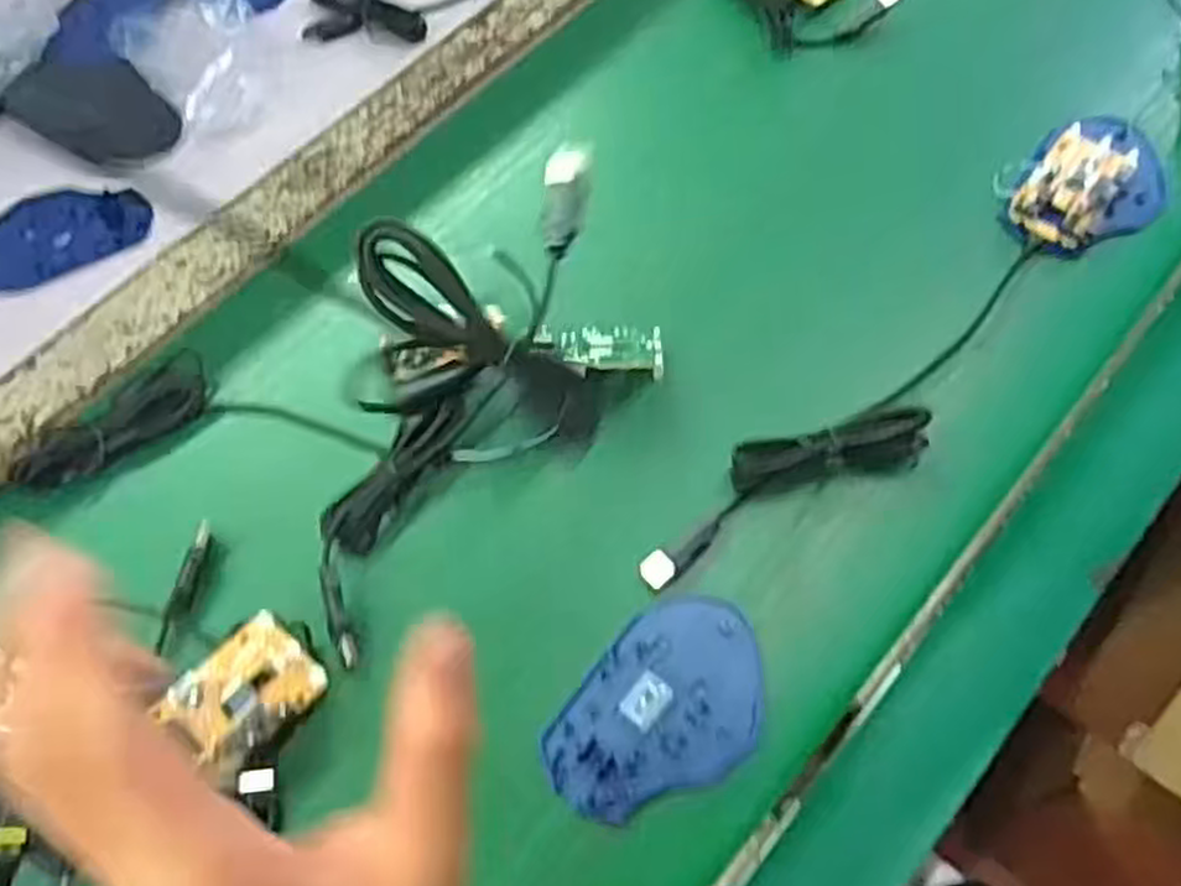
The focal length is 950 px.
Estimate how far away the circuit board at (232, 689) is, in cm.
41.6
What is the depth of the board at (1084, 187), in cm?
54.8
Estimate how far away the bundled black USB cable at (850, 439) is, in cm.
47.0
